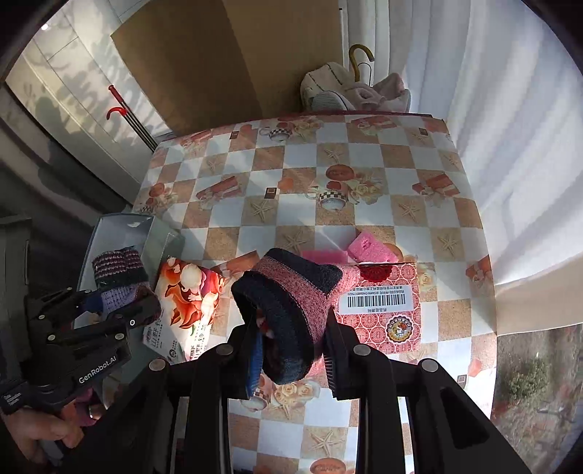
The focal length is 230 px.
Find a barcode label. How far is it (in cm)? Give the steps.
Pixel: (363, 300)
Endpoints: (374, 286), (376, 312)
Span in pixels = √((376 - 374)² + (312 - 286)²) = 26 px
True span ≈ 2.1 cm
Depth = focal length · true span / span in pixels = 230 · 2.1 / 26 = 18.6 cm
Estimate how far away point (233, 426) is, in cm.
26.8
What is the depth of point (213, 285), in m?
0.314
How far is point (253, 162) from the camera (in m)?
0.438
